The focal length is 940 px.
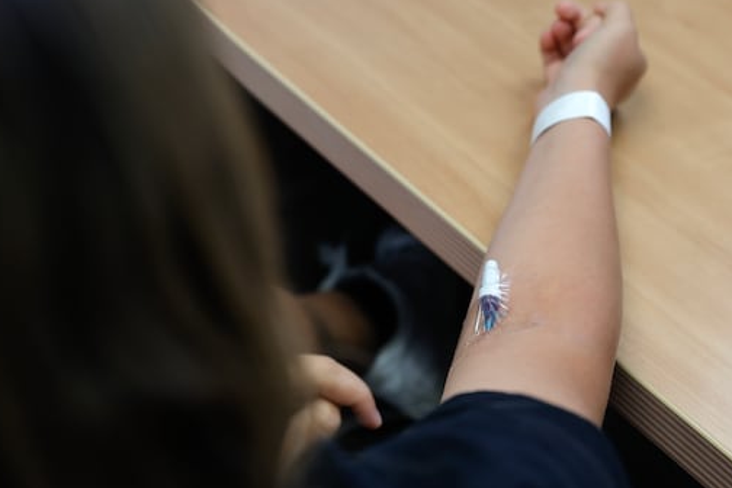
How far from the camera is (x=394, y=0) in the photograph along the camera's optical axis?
2.98 ft

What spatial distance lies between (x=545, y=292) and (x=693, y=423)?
0.41 ft

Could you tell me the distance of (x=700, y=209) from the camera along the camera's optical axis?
2.28 feet

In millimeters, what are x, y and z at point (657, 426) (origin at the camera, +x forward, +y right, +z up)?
(592, 183, -115)

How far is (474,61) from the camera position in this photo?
0.83m

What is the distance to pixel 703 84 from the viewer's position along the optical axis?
2.65 feet

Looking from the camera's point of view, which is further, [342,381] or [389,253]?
[389,253]

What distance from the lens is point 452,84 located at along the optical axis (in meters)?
0.81

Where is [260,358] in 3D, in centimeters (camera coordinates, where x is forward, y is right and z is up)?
(33, -4, -4)

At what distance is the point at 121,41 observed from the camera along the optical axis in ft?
0.88

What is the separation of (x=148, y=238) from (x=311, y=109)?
1.70ft

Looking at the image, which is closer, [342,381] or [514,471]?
[514,471]

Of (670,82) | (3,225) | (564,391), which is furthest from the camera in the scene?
(670,82)

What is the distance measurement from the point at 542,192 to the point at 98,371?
459mm

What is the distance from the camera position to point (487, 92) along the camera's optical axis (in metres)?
0.81

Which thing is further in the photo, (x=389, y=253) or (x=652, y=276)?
(x=389, y=253)

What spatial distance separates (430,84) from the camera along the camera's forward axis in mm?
809

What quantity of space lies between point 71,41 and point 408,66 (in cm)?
59

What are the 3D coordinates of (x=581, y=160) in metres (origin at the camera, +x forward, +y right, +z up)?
(0.72, 0.16, 0.06)

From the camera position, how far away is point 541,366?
59cm

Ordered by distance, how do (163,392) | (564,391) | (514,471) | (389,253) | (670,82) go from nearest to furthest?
(163,392), (514,471), (564,391), (670,82), (389,253)

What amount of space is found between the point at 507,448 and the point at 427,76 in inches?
16.1

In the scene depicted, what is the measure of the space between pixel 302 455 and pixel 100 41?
209 mm
